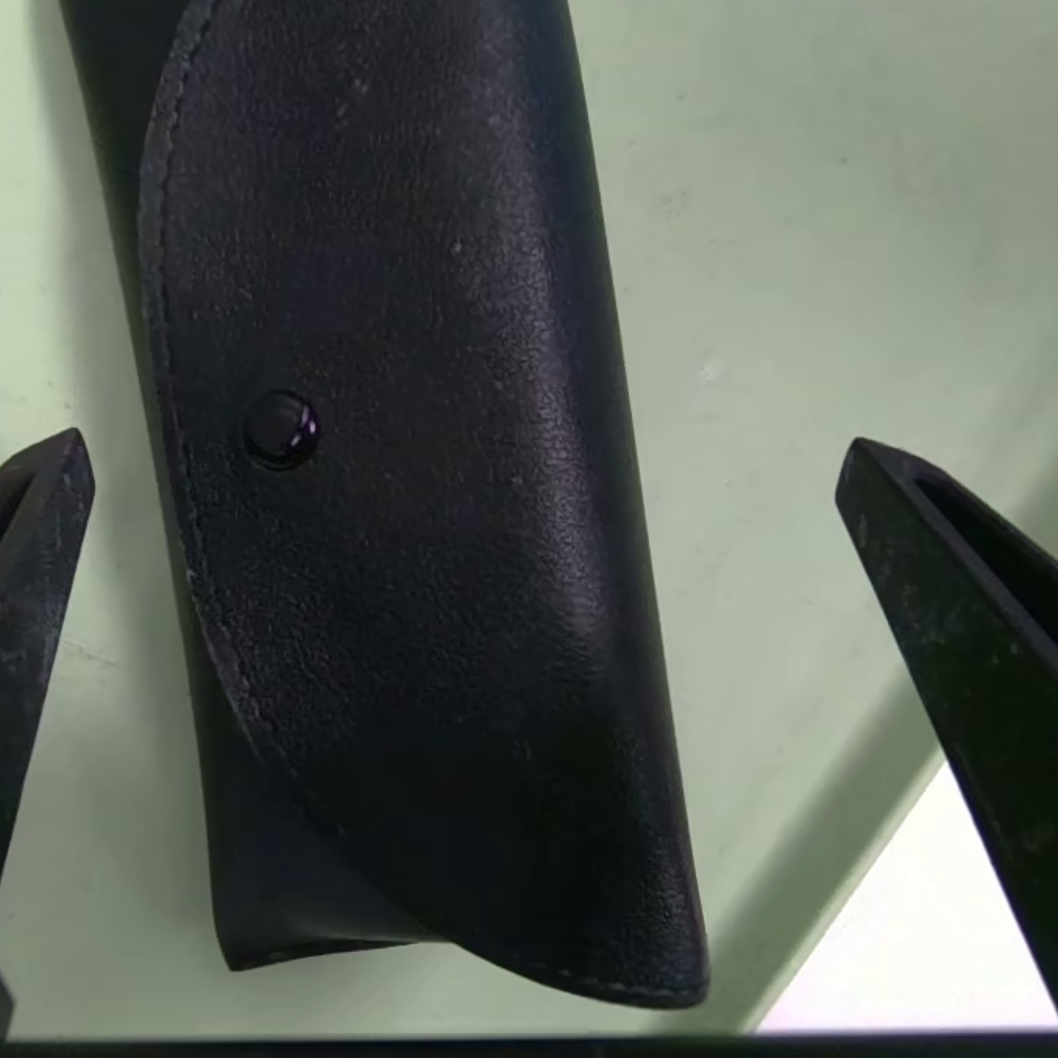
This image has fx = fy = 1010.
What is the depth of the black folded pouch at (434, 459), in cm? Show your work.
True span: about 6.4 cm
Edge pixels: (166, 505), (631, 427)
Span in the image = sqrt((631 - 166)^2 + (505 - 427)^2) = 471 px
Distance = focal length * true span / span in the image = 1010 * 6.4 / 471 = 13.7 cm
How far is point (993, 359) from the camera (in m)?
0.182
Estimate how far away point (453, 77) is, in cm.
12.9
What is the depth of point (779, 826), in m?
0.178
